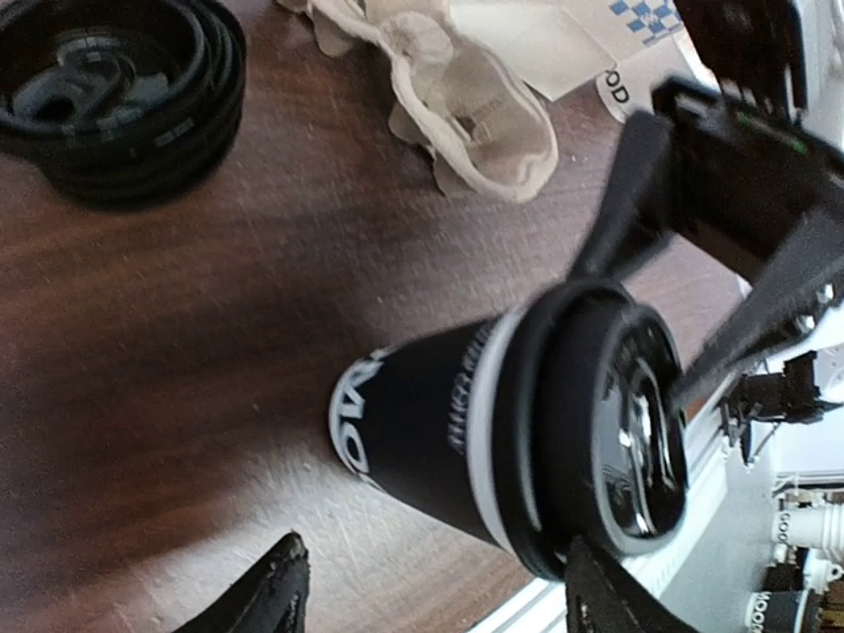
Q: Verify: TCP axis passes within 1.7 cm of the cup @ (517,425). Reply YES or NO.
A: NO
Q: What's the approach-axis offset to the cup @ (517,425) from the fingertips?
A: The cup @ (517,425) is 0.016 m ahead.
